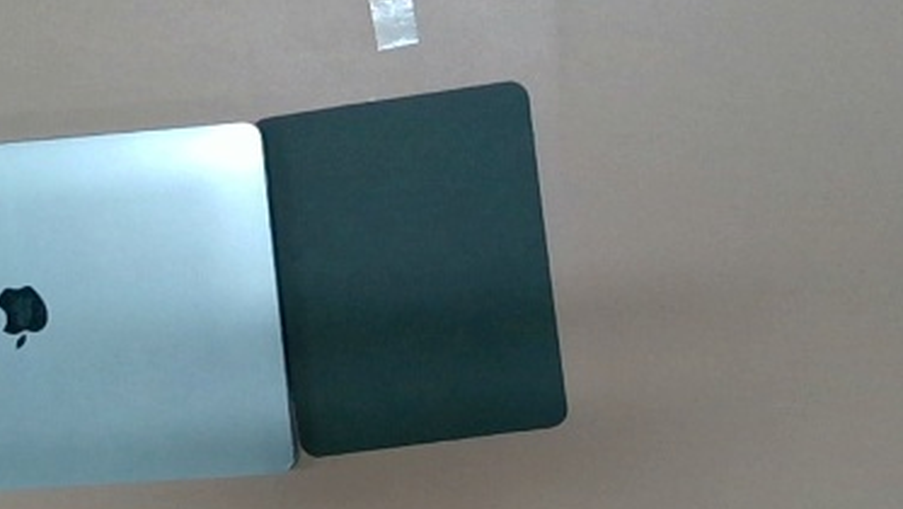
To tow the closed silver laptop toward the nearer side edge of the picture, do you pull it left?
yes
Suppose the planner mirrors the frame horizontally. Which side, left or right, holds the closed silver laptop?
right
